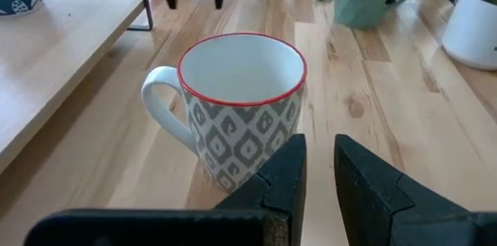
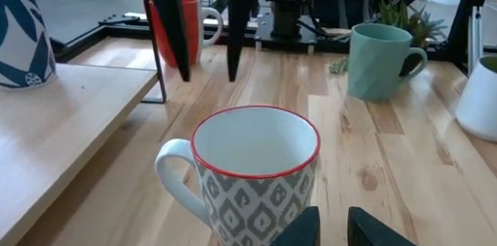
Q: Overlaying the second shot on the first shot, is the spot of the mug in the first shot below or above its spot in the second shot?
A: above
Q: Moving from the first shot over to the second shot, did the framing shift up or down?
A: up
